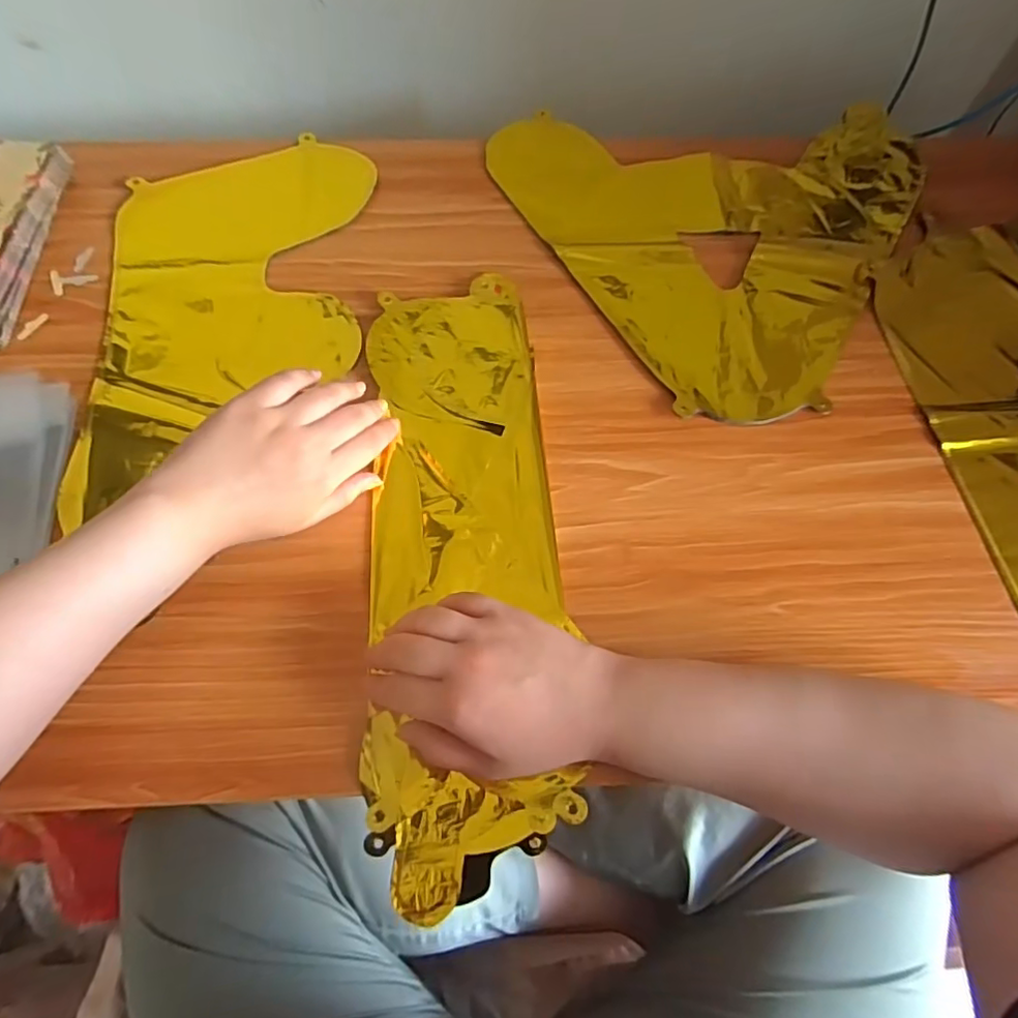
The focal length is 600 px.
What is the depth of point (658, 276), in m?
0.530
